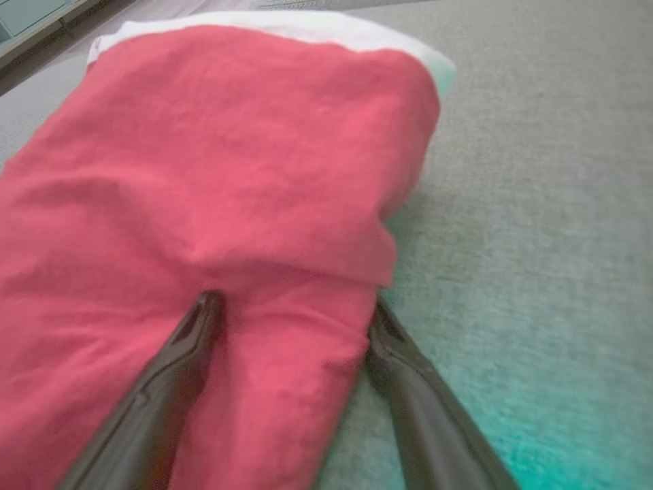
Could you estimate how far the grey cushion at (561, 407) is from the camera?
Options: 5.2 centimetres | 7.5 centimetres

7.5 centimetres

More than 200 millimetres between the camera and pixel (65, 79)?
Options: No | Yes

Yes

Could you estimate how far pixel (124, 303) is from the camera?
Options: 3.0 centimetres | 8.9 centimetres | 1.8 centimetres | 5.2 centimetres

8.9 centimetres

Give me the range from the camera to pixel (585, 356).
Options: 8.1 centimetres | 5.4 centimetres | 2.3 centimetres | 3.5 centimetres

8.1 centimetres

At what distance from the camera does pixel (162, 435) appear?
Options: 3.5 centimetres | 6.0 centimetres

6.0 centimetres

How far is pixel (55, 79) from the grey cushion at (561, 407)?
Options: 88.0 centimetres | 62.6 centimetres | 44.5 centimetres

44.5 centimetres

